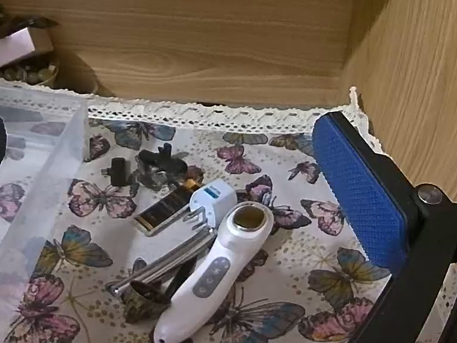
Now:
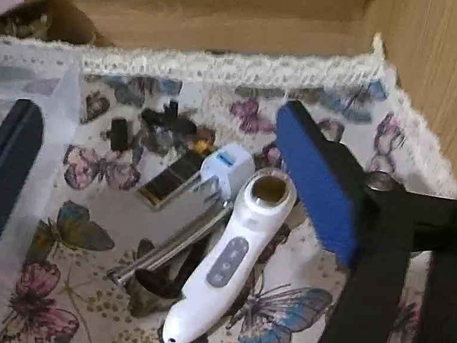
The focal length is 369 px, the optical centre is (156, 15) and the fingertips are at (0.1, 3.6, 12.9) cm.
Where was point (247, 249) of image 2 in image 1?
[228, 267]
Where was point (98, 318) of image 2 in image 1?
[96, 323]
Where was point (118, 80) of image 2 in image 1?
[118, 125]
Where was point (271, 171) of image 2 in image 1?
[251, 203]
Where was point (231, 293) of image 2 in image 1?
[214, 304]
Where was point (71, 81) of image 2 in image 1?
[76, 125]
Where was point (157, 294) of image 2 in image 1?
[150, 300]
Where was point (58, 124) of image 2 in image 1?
[62, 161]
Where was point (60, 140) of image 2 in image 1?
[64, 175]
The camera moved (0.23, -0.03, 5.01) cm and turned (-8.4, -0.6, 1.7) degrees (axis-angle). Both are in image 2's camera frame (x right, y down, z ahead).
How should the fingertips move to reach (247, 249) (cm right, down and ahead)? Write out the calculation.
In image 1: (228, 267)
Lens distortion: too large to triangulate
Estimated depth ≈ 20.1 cm
Right of the camera ≈ 5.9 cm
Down from the camera ≈ 15.3 cm
From the fingertips = (right, down, depth) - fingertips = (5.9, 15.3, 20.1) - (0.1, 3.6, 12.9) = (5.8, 11.7, 7.2) cm
Between the fingers? no
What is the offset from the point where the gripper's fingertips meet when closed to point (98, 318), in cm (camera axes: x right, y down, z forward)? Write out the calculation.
In image 1: (96, 323)
Lens distortion: too large to triangulate
Estimated depth ≈ 16.9 cm
Right of the camera ≈ -3.6 cm
Down from the camera ≈ 18.8 cm
From the fingertips = (right, down, depth) - fingertips = (-3.6, 18.8, 16.9) - (0.1, 3.6, 12.9) = (-3.7, 15.2, 4.0) cm
Between the fingers? no
